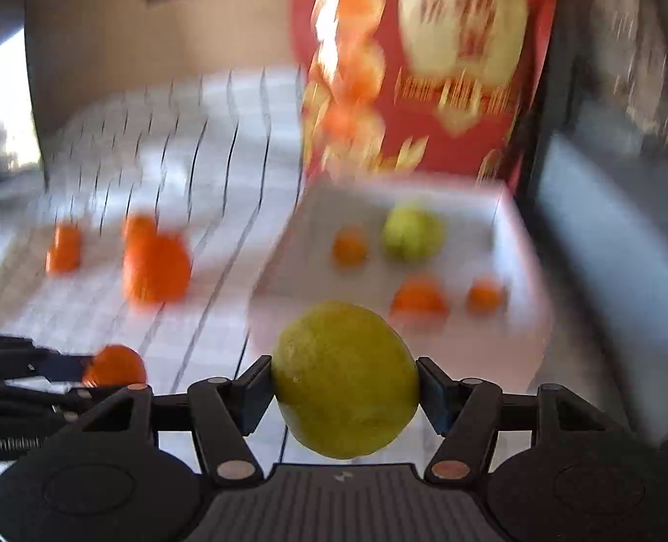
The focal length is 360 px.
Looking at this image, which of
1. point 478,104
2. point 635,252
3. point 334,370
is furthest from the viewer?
point 478,104

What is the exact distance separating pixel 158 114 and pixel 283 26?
0.752 ft

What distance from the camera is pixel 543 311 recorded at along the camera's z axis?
0.676 feet

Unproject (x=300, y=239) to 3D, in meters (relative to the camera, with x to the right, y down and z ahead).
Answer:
(-0.030, -0.028, 0.326)

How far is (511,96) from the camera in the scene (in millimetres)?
286

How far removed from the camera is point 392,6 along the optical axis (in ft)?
0.886

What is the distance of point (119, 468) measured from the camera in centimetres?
4.9

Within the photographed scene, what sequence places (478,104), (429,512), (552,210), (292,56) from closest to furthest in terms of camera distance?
(429,512) < (478,104) < (552,210) < (292,56)

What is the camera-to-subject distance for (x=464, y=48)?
272mm

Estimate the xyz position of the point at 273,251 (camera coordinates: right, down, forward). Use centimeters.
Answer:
(-4.5, -1.5, 26.7)

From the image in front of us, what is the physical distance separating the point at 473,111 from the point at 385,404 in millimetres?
301

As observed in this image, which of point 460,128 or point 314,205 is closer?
point 460,128

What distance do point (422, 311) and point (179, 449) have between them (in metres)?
0.201

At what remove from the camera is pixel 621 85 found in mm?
239

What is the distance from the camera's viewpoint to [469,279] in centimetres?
33.0

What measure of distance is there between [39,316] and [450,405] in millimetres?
437

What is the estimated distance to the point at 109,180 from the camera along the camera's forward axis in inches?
18.26

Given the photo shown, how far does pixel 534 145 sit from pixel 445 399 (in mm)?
368

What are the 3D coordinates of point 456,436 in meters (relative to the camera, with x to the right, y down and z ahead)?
(0.025, 0.034, 0.066)

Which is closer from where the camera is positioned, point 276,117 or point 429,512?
point 429,512

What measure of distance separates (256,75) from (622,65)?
1.501ft

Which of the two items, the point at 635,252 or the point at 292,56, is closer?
the point at 635,252

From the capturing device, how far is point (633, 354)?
0.590ft
